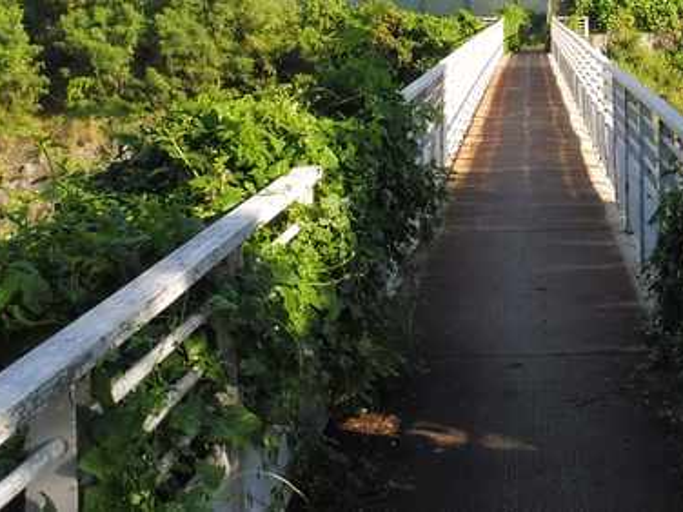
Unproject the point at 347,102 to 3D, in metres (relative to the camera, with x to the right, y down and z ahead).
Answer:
(0.03, -0.78, 8.13)

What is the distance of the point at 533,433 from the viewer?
6.06m

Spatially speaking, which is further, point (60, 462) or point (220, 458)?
point (220, 458)

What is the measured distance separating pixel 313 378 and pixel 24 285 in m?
1.71

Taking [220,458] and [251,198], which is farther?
[251,198]

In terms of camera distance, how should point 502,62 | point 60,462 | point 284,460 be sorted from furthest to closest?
point 502,62 > point 284,460 > point 60,462

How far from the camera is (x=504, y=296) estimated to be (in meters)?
8.57

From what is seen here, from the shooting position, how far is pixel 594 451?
19.0 ft

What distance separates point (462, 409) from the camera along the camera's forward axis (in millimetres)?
6413

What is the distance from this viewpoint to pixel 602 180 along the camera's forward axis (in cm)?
1351

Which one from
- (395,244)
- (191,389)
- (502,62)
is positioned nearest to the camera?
(191,389)

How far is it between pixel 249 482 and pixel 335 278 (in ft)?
4.38

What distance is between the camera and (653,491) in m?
5.37

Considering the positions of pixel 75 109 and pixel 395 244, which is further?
pixel 75 109

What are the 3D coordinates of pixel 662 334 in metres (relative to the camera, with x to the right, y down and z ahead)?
(1.36, 0.34, 6.69)

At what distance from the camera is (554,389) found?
6.64 meters

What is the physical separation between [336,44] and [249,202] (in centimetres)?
892

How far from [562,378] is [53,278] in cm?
341

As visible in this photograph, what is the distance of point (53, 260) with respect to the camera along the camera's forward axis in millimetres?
3902

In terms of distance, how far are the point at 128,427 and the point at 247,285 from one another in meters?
1.32

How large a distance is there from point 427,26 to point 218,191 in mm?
31308

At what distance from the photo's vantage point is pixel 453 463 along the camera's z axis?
18.9 ft

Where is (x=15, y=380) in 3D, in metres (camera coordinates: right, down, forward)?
(-0.52, 0.20, 2.64)
